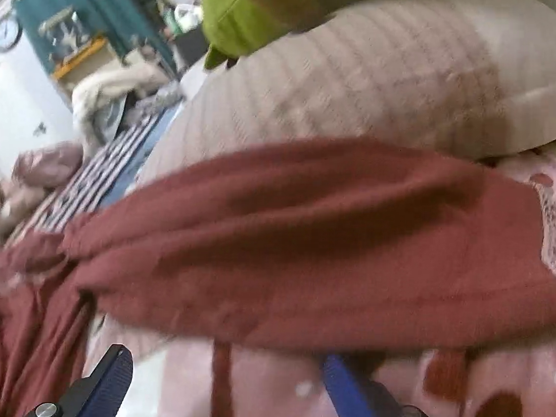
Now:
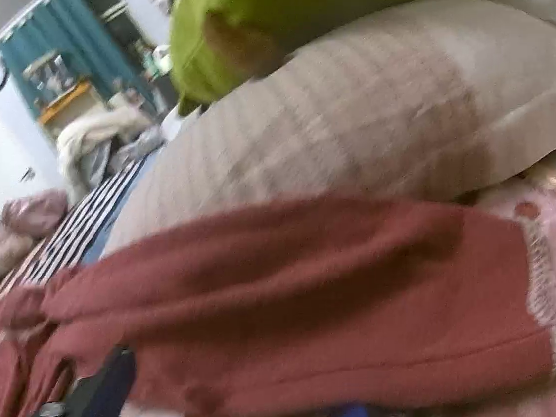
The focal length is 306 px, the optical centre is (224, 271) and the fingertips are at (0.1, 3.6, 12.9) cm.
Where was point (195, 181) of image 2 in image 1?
[238, 118]
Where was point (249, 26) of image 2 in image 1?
out of view
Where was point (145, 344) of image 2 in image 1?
[181, 267]
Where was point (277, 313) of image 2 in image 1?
[317, 237]
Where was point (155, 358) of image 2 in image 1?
[191, 280]
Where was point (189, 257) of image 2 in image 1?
[233, 182]
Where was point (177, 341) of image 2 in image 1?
[215, 263]
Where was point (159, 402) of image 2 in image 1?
[190, 327]
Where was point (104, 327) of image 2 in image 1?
[139, 251]
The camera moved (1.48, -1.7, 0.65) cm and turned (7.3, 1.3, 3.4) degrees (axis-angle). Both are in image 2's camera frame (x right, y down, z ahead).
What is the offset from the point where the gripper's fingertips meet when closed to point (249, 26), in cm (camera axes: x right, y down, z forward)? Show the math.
Same point in image 1: out of view, so can't triangulate
Estimated depth ≈ 14.7 cm
Right of the camera ≈ 1.6 cm
Down from the camera ≈ -15.6 cm
From the fingertips = (right, down, depth) - fingertips = (1.6, -15.6, 14.7) - (0.1, 3.6, 12.9) = (1.5, -19.2, 1.8) cm
Between the fingers? no
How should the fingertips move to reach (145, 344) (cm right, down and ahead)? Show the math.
Same point in image 1: (181, 267)
Lens distortion: too large to triangulate
Estimated depth ≈ 14.1 cm
Right of the camera ≈ -3.8 cm
Down from the camera ≈ 3.5 cm
From the fingertips = (right, down, depth) - fingertips = (-3.8, 3.5, 14.1) - (0.1, 3.6, 12.9) = (-3.9, -0.1, 1.2) cm
Between the fingers? maybe
